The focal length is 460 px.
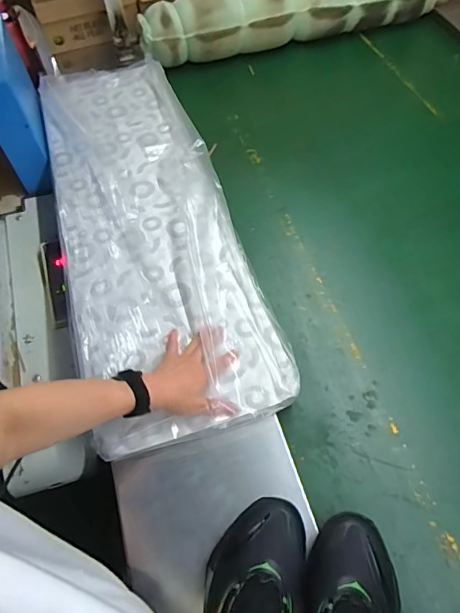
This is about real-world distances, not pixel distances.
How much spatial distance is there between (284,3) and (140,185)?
0.640m

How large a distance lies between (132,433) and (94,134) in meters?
0.675

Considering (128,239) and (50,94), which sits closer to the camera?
(128,239)

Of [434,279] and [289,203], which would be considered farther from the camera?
[289,203]

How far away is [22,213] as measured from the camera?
98.5 centimetres

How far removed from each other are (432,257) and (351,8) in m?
0.753

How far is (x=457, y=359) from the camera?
28.99 inches

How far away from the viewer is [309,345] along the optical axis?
74.3 cm

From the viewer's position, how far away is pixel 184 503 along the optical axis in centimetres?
61.1

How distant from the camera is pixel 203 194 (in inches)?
33.04

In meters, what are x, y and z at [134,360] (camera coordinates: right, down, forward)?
(-0.142, 0.080, 0.683)

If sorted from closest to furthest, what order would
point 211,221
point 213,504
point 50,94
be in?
point 213,504 → point 211,221 → point 50,94

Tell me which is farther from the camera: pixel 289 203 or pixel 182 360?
pixel 289 203

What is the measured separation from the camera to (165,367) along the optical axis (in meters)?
0.647

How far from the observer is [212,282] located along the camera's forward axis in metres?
0.742

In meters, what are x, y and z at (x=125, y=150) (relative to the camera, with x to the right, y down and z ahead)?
(-0.216, -0.323, 0.955)

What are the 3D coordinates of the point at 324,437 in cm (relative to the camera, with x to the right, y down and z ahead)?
(13.8, 19.1, 66.2)

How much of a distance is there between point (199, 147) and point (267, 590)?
2.448ft

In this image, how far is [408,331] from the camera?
0.757 meters

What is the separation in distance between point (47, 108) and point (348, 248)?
730 mm

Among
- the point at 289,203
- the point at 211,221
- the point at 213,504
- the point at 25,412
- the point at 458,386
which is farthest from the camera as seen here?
the point at 289,203

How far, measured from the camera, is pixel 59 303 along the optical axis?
33.79 inches

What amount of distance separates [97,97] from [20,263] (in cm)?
43.1
